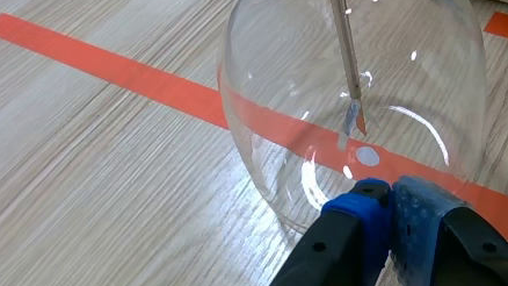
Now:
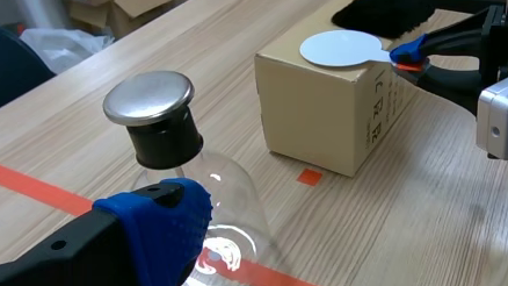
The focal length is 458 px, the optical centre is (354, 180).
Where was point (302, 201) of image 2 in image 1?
[502, 66]
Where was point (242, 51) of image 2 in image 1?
out of view
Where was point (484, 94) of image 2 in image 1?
out of view
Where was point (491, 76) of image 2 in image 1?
out of view
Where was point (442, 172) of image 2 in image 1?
out of view
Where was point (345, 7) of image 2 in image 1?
out of view
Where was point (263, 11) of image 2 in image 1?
out of view
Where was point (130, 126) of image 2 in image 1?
out of view
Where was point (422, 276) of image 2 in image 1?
out of view
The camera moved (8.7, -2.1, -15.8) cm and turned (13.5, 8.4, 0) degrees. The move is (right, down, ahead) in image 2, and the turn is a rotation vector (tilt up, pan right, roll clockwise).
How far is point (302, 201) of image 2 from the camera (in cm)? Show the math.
In image 1: (502, 66)
Lens distortion: small
Corrected for the turn = (502, 66) rotated by (-13.5, -8.4, 0) degrees = (427, 178)
Disparity in x = 427 - 302 = 125 px
Pixels from centre = 427 - 354 = 73 px
Depth = (focal length · move right - pixels from centre · move ahead) / disparity = (458 · 8.7 - 73 · (-15.8)) / 125 = (3984.6 - (-1153.4)) / 125 = 5138 / 125 = 41.1 cm
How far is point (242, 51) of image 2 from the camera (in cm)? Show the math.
In image 1: out of view, so can't triangulate
Estimated depth ≈ 61.1 cm
